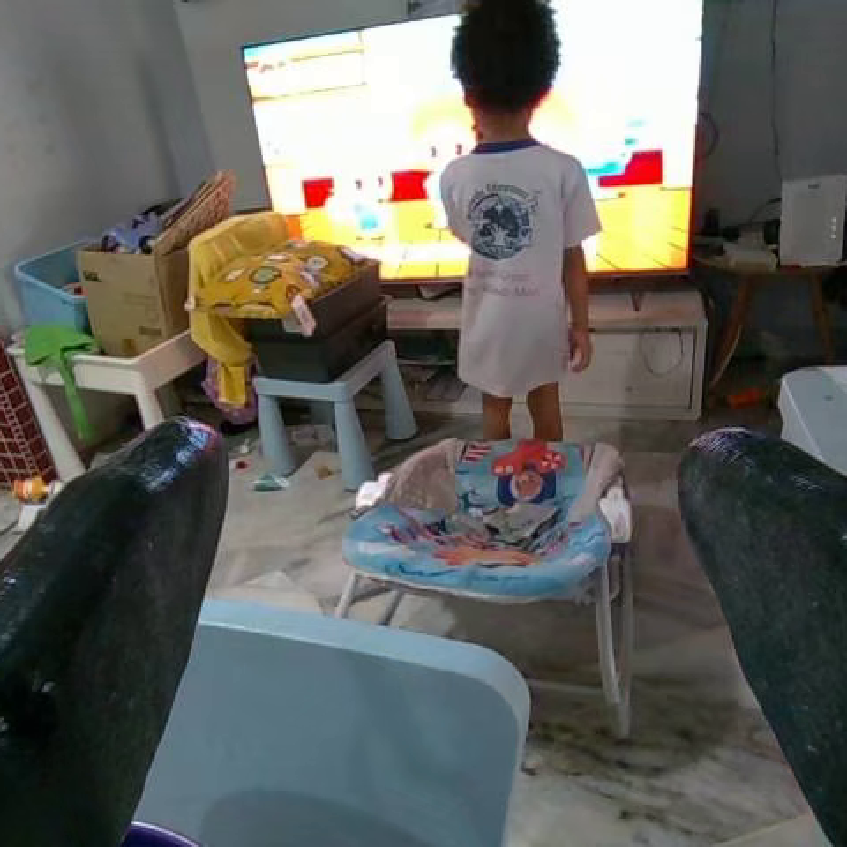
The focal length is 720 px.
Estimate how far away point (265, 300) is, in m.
1.502
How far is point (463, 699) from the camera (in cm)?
39.5
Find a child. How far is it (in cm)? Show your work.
Position in the image: (517, 202)
Edges: (451, 226), (595, 213)
Size in the image = sqrt((595 - 451)**2 + (226 - 213)**2) = 145 px
Physical size ~ 25.1 cm
Depth = focal length * physical size / size in the image = 720 * 25.1 / 145 = 124.6 cm
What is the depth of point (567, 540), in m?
1.017
